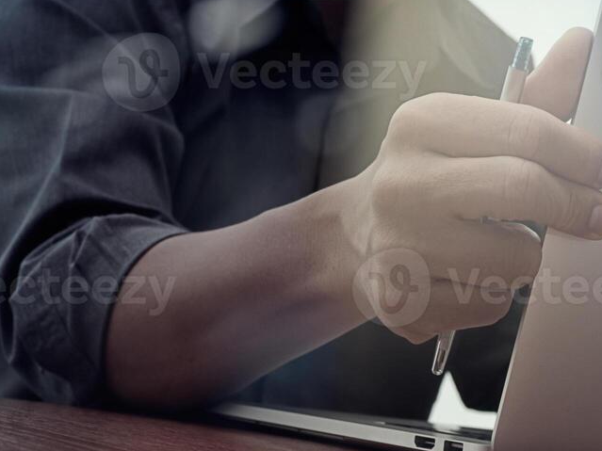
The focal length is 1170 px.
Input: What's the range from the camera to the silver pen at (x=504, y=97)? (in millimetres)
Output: The silver pen at (x=504, y=97) appears at a camera distance of 444mm.
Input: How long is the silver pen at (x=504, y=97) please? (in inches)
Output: Tip to tip, the silver pen at (x=504, y=97) measures about 5.2in.
